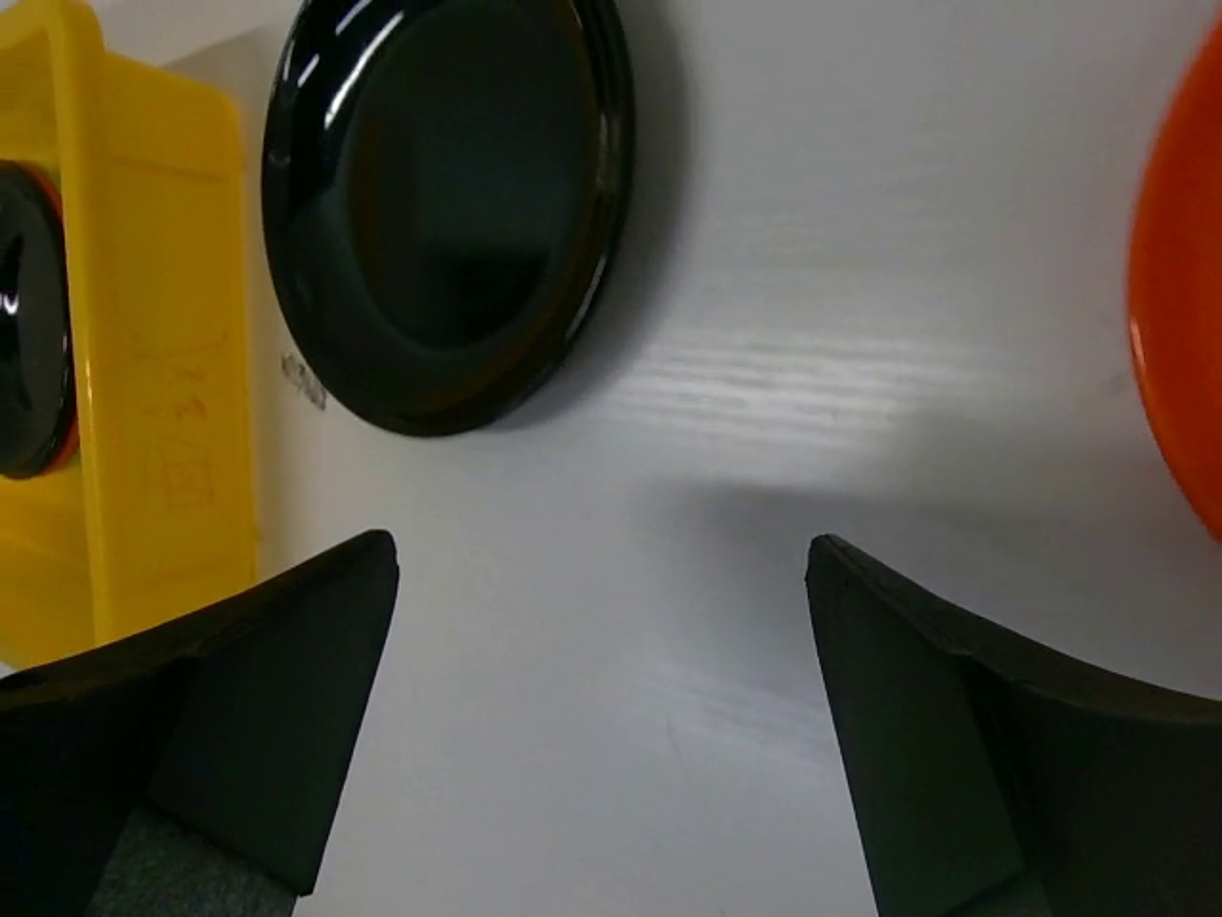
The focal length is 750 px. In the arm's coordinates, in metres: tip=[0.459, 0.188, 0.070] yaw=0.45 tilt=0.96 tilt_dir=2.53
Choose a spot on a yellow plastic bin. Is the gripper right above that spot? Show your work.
Yellow plastic bin: at (134, 535)
Going straight down, the gripper lands at: (716, 518)
Error right in the image ≈ -0.199 m
Error up in the image ≈ -0.018 m
Image right, in the arm's axes = (cos(yaw), sin(yaw)) = (cos(0.45), sin(0.45)) = (0.900, 0.435)
Image up, in the arm's axes = (-sin(yaw), cos(yaw)) = (-0.435, 0.900)
Move = error right · image right + error up · image up = -0.199 · (0.900, 0.435) + (-0.018) · (-0.435, 0.900) = (-0.171, -0.103) m
Goal = tip + move = (0.459, 0.188) + (-0.171, -0.103) = (0.288, 0.085) m
Length of the move = √((-0.171)² + (-0.103)²) = 0.200 m
Lined up (within 0.02 m)? 0.200 ≥ 0.02, so no
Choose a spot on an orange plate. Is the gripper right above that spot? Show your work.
Orange plate: at (1177, 234)
Going straight down, the gripper lands at: (716, 518)
Error right in the image ≈ 0.093 m
Error up in the image ≈ 0.059 m
Image right, in the arm's axes = (cos(yaw), sin(yaw)) = (cos(0.45), sin(0.45)) = (0.900, 0.435)
Image up, in the arm's axes = (-sin(yaw), cos(yaw)) = (-0.435, 0.900)
Move = error right · image right + error up · image up = 0.093 · (0.900, 0.435) + 0.059 · (-0.435, 0.900) = (0.058, 0.094) m
Goal = tip + move = (0.459, 0.188) + (0.058, 0.094) = (0.517, 0.282) m
Length of the move = √(0.058² + 0.094²) = 0.110 m
Lined up (within 0.02 m)? 0.110 ≥ 0.02, so no
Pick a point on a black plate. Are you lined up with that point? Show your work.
Black plate: at (35, 342)
Going straight down, the gripper lands at: (716, 518)
Error right in the image ≈ -0.320 m
Error up in the image ≈ 0.055 m
Image right, in the arm's axes = (cos(yaw), sin(yaw)) = (cos(0.45), sin(0.45)) = (0.900, 0.435)
Image up, in the arm's axes = (-sin(yaw), cos(yaw)) = (-0.435, 0.900)
Move = error right · image right + error up · image up = -0.320 · (0.900, 0.435) + 0.055 · (-0.435, 0.900) = (-0.312, -0.090) m
Goal = tip + move = (0.459, 0.188) + (-0.312, -0.090) = (0.147, 0.098) m
Length of the move = √((-0.312)² + (-0.090)²) = 0.325 m
Lined up (within 0.02 m)? 0.325 ≥ 0.02, so no
